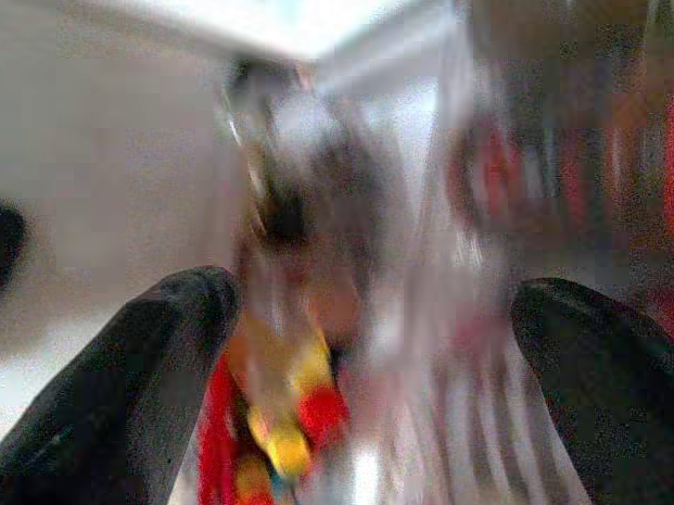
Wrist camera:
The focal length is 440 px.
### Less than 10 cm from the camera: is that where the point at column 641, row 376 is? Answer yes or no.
yes

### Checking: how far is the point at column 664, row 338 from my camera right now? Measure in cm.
7.3

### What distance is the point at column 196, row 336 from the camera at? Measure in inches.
3.2

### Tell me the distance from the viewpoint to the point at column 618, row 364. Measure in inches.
2.9

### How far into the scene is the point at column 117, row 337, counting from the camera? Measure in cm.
6.7

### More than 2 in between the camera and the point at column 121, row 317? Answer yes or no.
yes

